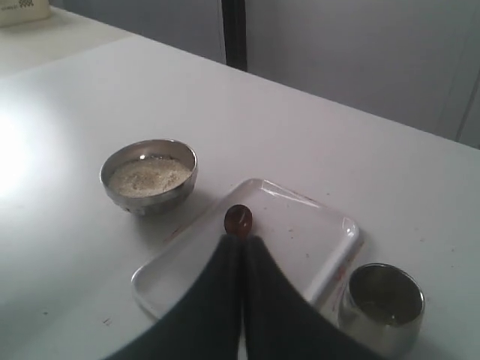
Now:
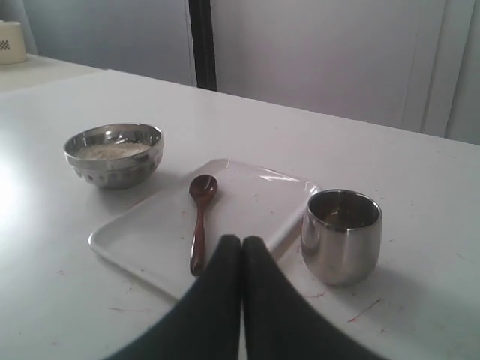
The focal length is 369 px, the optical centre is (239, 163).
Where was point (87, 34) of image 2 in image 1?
out of view
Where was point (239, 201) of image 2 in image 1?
[274, 238]
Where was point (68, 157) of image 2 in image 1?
[106, 191]
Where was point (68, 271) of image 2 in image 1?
[113, 320]
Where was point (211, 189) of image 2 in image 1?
[246, 224]
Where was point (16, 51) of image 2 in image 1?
[39, 5]
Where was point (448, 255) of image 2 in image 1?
out of view
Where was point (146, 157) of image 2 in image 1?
[181, 186]
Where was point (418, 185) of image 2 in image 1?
[461, 224]
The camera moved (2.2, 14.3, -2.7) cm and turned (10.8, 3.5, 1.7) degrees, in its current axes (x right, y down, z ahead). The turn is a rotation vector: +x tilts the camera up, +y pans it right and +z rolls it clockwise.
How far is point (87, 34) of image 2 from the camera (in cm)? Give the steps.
In image 1: out of view, so can't triangulate
Depth by eye ≈ 166.8 cm
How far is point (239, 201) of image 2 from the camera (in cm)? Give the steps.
In image 1: (274, 238)
Lens distortion: small
Corrected for the turn = (274, 238) rotated by (-10.8, -3.5, -1.7) degrees = (256, 313)
Shift in y = 313 - 201 = 112 px
Pixels from centre = 313 - 163 = 150 px
Depth = (focal length × move down - pixels from centre × move ahead) / shift = (369 × 14.3 - 150 × (-2.7)) / 112 = (5276.7 - (-405)) / 112 = 5681.7 / 112 = 50.7 cm
